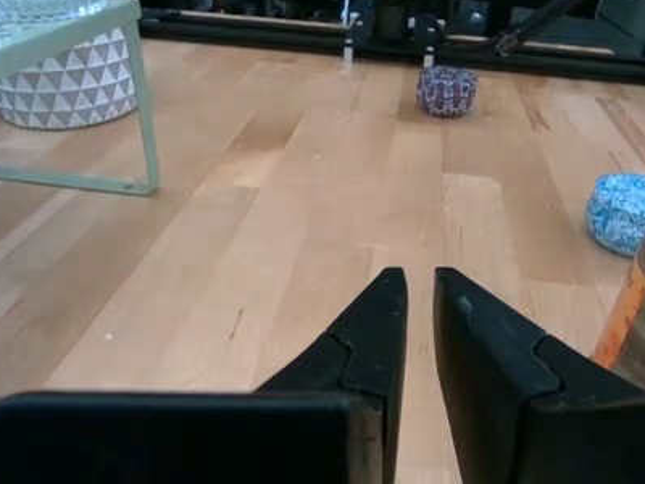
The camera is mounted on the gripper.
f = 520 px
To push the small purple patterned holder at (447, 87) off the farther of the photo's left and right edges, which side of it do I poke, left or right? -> Right.
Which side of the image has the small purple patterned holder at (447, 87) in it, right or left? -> Right.
